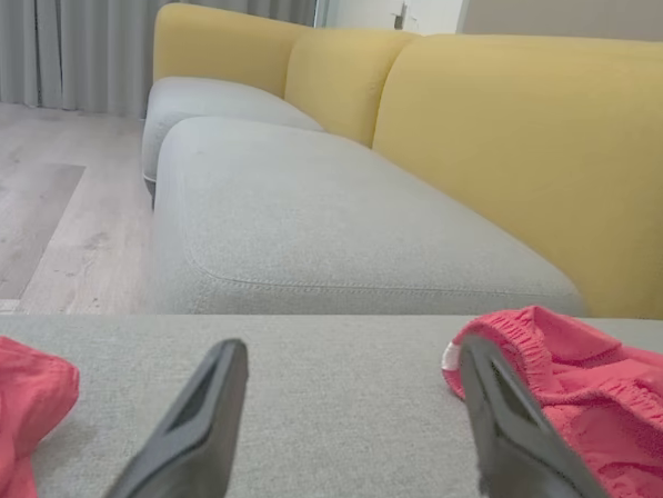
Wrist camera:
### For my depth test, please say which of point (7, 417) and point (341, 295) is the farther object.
point (341, 295)

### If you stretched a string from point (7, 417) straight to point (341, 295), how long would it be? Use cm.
41.2

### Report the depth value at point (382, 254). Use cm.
66.5

